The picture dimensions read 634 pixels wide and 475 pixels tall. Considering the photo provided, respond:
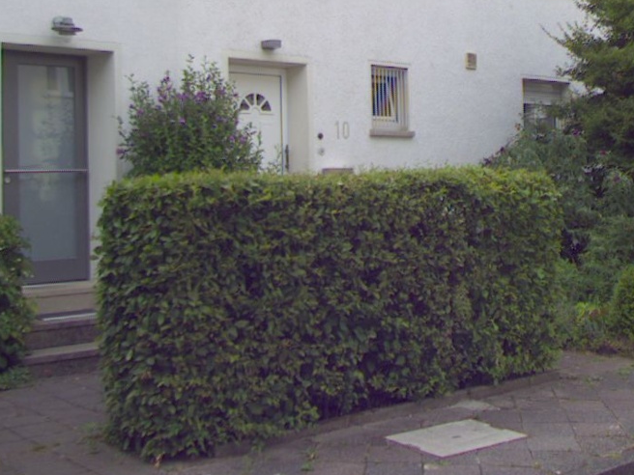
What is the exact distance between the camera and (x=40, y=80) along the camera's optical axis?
9.12 metres

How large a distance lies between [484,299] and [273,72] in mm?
4861

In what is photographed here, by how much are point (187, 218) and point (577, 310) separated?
4.83 m

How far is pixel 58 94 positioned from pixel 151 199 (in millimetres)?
4420

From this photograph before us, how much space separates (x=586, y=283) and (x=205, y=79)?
437cm

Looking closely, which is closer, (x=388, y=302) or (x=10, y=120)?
(x=388, y=302)

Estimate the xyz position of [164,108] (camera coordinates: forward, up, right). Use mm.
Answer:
(9146, 1190, -1442)

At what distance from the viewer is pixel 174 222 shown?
530 cm

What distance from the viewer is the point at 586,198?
10.7 metres

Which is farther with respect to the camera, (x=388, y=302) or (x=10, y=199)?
(x=10, y=199)

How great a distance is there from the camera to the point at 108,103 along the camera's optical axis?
30.3ft

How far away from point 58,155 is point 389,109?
4.21 m

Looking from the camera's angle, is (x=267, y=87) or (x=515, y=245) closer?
(x=515, y=245)

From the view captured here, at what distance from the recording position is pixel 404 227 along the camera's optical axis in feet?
20.4

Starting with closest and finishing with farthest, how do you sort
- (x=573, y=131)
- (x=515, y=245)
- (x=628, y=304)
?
1. (x=515, y=245)
2. (x=628, y=304)
3. (x=573, y=131)

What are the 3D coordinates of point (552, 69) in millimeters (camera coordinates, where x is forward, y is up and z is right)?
(13334, 2283, 3332)

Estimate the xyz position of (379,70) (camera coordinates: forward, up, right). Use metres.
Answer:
(11.67, 1.97, 0.77)

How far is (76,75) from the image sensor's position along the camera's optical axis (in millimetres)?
9330

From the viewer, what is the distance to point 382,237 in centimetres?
648

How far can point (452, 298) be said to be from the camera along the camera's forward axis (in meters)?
6.72

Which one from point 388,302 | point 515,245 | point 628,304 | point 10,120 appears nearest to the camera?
point 515,245

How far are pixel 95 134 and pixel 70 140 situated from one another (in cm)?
25

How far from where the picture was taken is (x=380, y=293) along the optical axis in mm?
6094
